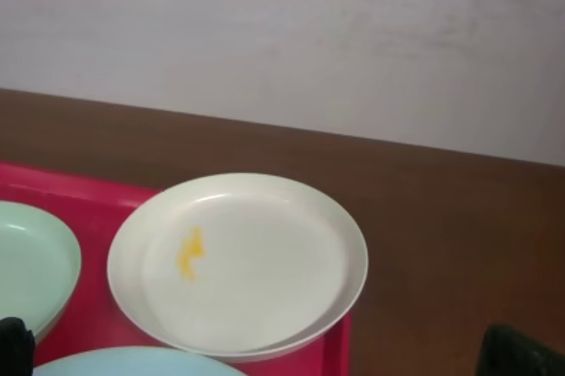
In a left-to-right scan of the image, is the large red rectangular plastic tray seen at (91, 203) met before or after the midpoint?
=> before
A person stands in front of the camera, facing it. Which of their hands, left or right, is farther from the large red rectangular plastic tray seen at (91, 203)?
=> left
